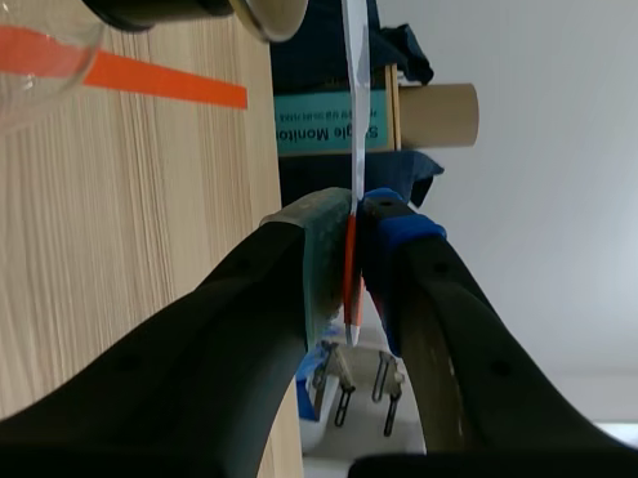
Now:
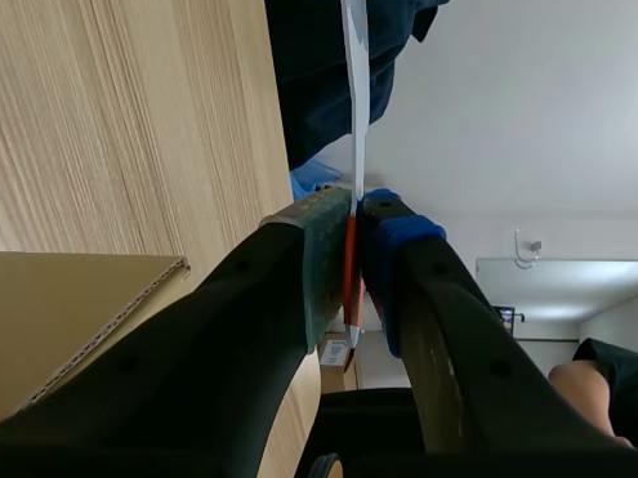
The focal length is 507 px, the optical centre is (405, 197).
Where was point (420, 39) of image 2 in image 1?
[418, 204]
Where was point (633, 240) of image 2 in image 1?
out of view
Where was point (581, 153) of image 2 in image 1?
[580, 307]
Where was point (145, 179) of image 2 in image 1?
hidden
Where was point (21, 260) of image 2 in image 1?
hidden
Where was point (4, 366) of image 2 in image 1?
out of view
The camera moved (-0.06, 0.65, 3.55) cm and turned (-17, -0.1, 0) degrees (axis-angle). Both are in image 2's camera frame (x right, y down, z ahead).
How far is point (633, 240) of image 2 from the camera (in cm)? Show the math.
In image 1: out of view, so can't triangulate
Depth ≈ 232.2 cm
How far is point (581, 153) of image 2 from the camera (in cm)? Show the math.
In image 1: (580, 307)
Lens distortion: small
With the camera's turn undone = (580, 307) rotated by (17, 0.1, 0) degrees = (578, 155)
Shift in x = 578 - 581 = -3 px, too small to triangulate
Depth ≈ 180.0 cm
